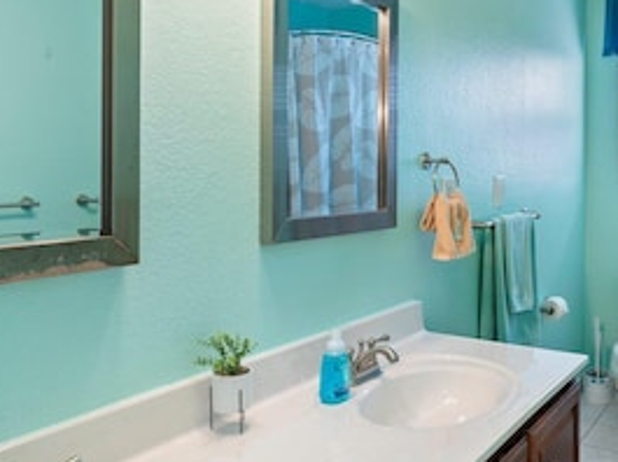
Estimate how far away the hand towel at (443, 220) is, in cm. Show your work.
Edge pixels: (447, 189), (447, 261)
True span ≈ 22.8 cm
Apparent span = 261 - 189 = 72 px
Focal length ≈ 640 px
Distance = focal length · true span / apparent span = 640 · 22.8 / 72 = 202.7 cm
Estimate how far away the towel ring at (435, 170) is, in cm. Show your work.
Edge pixels: (418, 163), (460, 174)
True span ≈ 14.5 cm
Apparent span = √((460 - 418)² + (174 - 163)²) = 43 px
Distance = focal length · true span / apparent span = 640 · 14.5 / 43 = 215.8 cm
